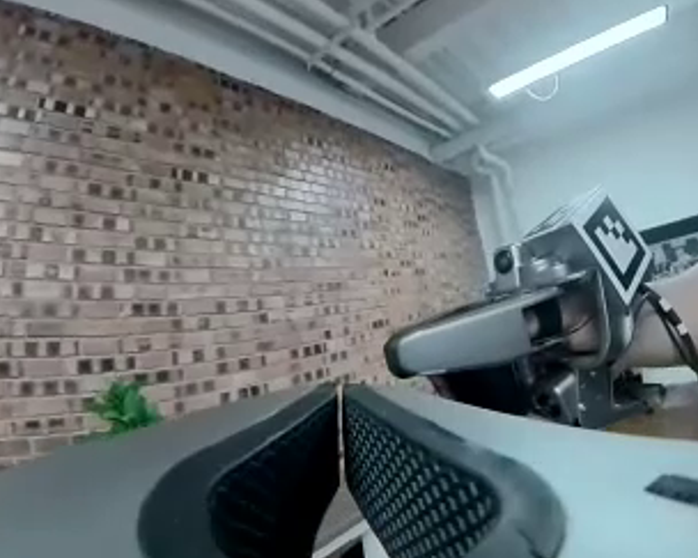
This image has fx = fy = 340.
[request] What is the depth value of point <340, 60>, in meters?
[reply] approx. 1.66 meters
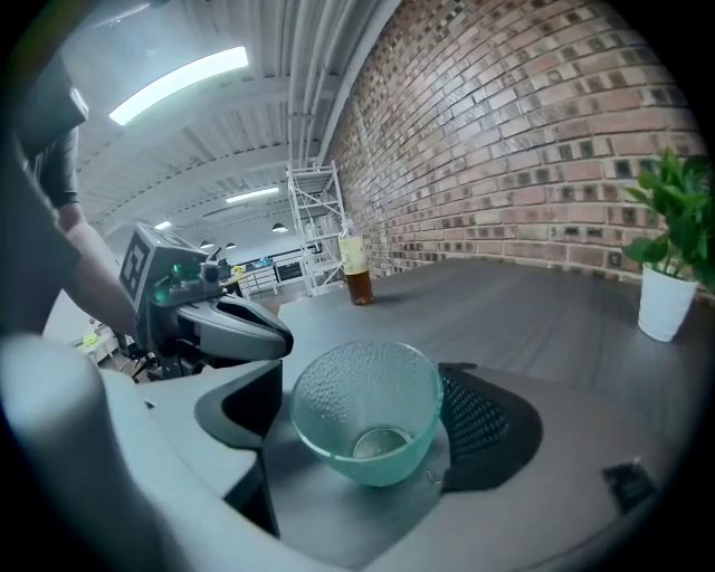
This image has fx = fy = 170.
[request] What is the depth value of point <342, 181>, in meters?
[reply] approx. 1.91 meters
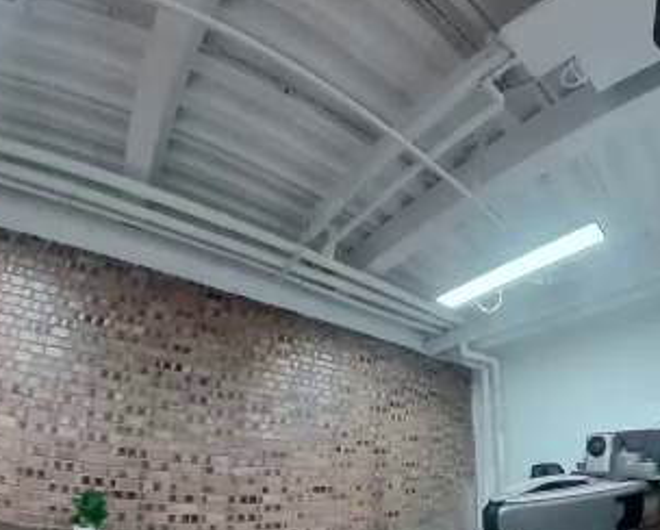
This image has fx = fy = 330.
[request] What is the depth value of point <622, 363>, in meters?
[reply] approx. 1.95 meters
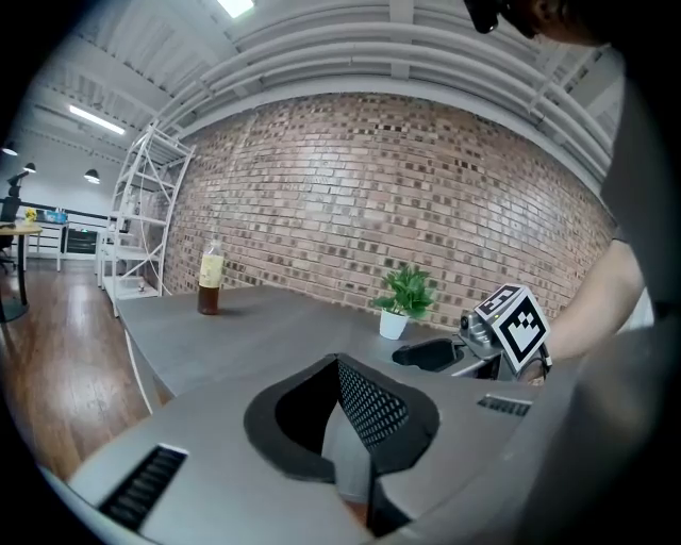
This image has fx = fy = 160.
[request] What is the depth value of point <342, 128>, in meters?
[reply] approx. 0.88 meters
